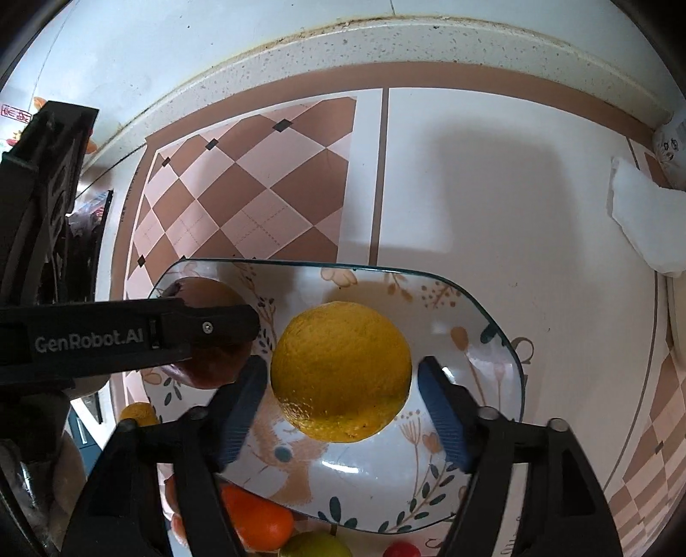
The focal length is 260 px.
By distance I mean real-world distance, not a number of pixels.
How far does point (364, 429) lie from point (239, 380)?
0.169ft

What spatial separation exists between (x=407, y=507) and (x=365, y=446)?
51mm

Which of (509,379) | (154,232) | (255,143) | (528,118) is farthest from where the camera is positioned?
(154,232)

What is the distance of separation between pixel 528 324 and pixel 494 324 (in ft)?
0.141

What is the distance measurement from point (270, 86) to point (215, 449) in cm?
27.4

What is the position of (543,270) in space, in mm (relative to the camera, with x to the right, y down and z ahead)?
(118, -12, 121)

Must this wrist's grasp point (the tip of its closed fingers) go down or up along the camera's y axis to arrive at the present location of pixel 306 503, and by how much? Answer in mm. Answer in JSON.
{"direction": "down", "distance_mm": 101}

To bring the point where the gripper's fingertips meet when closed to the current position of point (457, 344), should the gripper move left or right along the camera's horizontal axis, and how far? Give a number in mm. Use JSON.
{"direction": "right", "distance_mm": 57}

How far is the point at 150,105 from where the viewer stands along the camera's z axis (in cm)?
20.1

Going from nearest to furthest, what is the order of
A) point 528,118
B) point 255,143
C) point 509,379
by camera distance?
point 509,379 → point 528,118 → point 255,143

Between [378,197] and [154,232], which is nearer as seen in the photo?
[378,197]

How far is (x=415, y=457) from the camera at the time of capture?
0.420 feet

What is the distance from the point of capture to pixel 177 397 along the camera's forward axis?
0.183 metres

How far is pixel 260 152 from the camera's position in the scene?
0.610 feet

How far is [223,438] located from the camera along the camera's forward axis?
0.216 feet

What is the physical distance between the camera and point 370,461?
0.136 metres

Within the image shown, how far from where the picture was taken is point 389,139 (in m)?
0.154

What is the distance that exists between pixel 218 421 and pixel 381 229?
0.425 feet

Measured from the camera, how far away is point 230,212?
0.190 m

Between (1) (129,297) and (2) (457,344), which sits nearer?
(2) (457,344)

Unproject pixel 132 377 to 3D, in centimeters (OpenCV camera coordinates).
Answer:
(-24.9, 10.3, 23.0)

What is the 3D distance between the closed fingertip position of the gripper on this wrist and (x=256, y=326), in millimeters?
49

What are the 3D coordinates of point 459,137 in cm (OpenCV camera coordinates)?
(7.8, -10.1, 14.0)

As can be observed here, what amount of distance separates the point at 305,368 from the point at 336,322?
0.068 ft

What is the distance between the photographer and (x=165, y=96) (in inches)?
7.56

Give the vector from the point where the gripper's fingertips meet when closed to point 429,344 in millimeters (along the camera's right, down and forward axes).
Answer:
(45, -9, 0)
